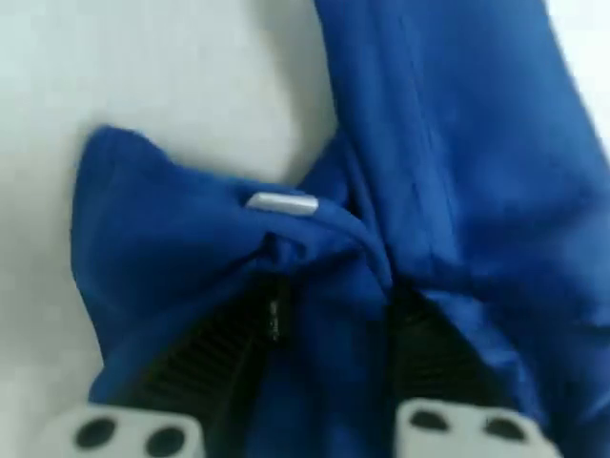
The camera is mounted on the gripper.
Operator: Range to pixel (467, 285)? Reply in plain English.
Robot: 12.7 cm from the camera.
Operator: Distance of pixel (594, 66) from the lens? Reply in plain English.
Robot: Approximately 12.6 cm.
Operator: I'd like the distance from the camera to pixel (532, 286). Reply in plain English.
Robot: 12.1 cm from the camera.
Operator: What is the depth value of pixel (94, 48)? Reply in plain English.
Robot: 11.5 cm or so.
